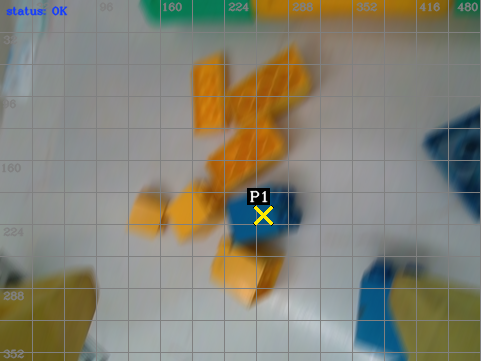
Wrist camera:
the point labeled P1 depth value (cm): 19.8
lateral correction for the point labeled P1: right
